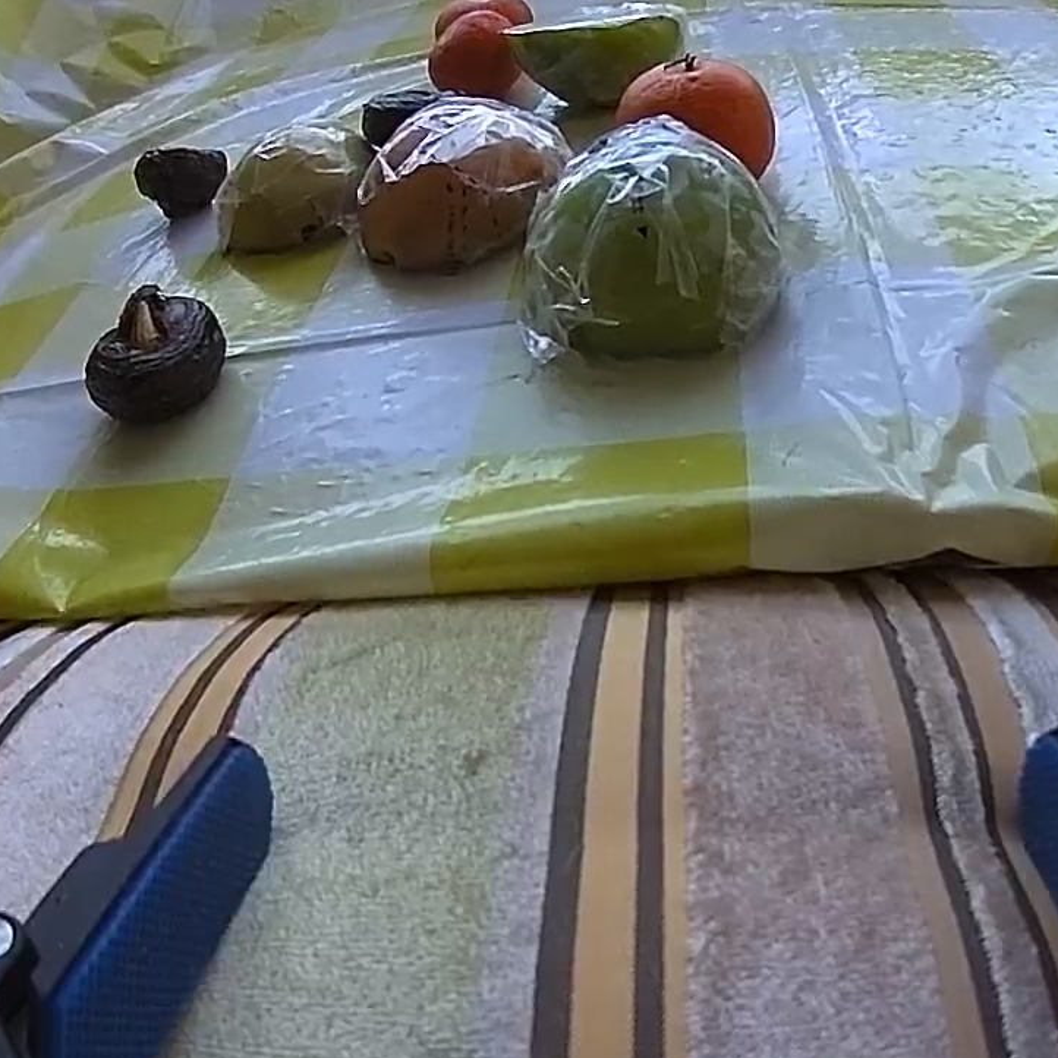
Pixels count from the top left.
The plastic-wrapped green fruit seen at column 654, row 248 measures six centimetres across.
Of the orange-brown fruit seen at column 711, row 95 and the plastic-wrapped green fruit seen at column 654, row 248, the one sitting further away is the orange-brown fruit.
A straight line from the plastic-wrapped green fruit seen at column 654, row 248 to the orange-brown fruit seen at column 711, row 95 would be seven centimetres long.
